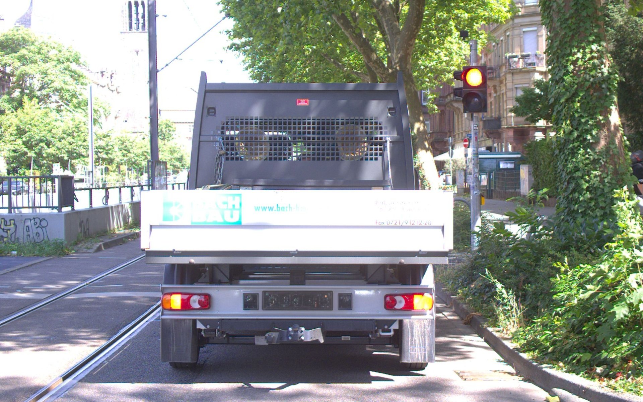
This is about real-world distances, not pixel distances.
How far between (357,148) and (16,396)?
3699mm

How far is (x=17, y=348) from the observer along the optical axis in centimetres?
1002

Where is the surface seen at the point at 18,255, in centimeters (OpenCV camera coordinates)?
(-554, 107, 2113)

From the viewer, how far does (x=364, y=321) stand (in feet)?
26.3

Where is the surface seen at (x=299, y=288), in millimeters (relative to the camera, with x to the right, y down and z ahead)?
(-155, 698, 8753)

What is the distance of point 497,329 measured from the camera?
10.5 metres

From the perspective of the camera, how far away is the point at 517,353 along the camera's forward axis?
30.6 feet

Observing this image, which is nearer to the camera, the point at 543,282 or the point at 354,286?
the point at 354,286

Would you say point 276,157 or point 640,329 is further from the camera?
point 276,157

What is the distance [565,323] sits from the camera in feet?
29.0

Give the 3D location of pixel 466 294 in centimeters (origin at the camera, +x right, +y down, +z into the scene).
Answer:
(169, 111, 1318)

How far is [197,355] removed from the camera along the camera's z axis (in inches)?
330

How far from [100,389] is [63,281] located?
8546 mm

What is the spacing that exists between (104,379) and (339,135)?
9.85ft

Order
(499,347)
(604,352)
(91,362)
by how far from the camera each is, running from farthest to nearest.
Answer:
(499,347) > (91,362) > (604,352)

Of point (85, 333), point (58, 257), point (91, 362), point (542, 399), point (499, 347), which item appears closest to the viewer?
point (542, 399)

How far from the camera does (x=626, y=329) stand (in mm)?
7826

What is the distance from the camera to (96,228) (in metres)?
24.4

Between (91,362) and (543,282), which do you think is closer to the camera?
(91,362)

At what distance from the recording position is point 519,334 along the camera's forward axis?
10.0 metres

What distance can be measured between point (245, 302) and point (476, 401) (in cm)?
174

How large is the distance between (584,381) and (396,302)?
1.40 metres

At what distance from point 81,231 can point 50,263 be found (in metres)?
3.33
